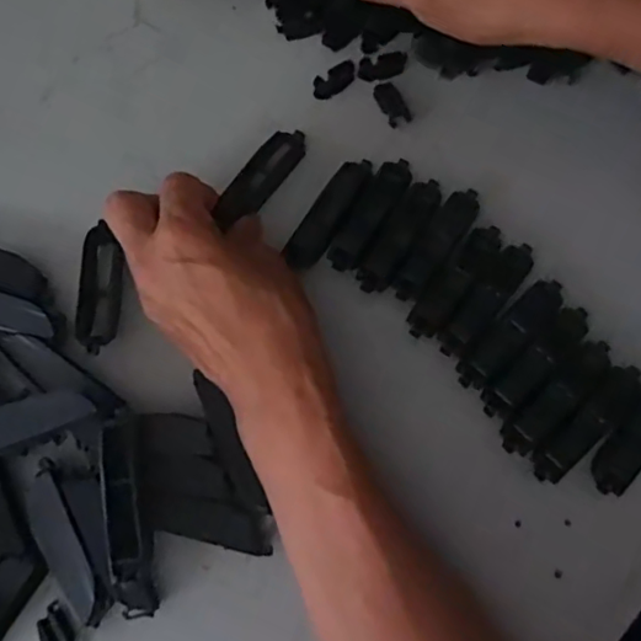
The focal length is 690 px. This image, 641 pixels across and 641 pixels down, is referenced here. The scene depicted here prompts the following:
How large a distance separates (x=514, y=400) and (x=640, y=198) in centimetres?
14.4

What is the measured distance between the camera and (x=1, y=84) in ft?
1.340

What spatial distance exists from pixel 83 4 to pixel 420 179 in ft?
0.799

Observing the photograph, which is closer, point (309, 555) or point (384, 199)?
point (309, 555)

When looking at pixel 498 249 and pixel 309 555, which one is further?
pixel 498 249

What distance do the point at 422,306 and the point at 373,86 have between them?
14.0 cm

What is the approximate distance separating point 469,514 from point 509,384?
0.215 feet

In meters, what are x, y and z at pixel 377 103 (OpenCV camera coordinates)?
(0.034, -0.128, 0.399)

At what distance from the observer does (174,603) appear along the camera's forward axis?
336mm

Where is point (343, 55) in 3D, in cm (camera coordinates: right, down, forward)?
(1.4, -16.0, 40.3)

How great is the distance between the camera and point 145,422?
33.3 cm

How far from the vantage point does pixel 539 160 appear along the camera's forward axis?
392 mm

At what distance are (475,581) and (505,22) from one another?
263mm

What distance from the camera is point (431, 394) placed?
35.4cm

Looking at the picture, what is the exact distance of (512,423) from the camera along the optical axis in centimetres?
33.9

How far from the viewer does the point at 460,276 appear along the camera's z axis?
361mm

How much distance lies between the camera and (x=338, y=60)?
15.87 inches

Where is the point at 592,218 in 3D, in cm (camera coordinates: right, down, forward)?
(15.2, -5.7, 38.2)

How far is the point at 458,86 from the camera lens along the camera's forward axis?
0.401 m

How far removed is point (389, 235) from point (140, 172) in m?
0.150

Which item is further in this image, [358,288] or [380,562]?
[358,288]
